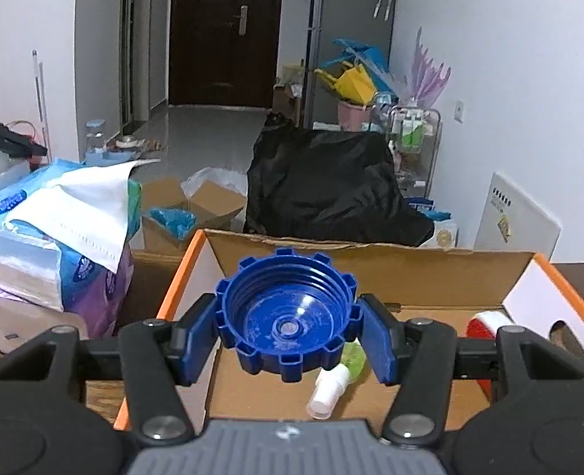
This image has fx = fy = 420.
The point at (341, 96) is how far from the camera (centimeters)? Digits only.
252
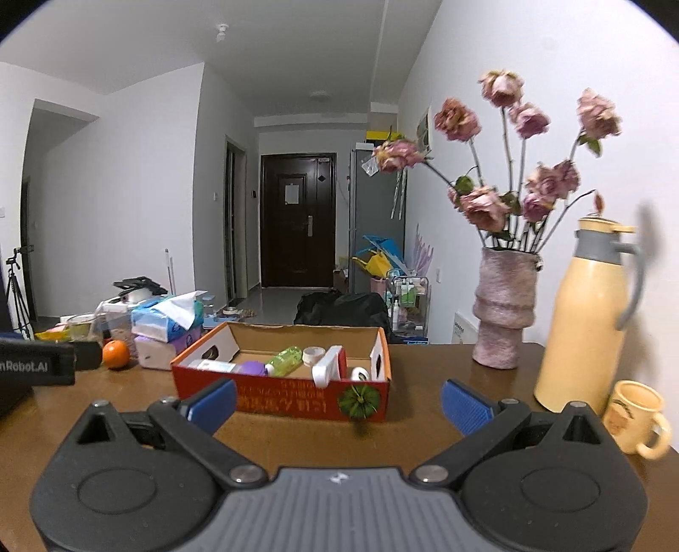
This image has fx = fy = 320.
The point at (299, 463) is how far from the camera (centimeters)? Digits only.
35
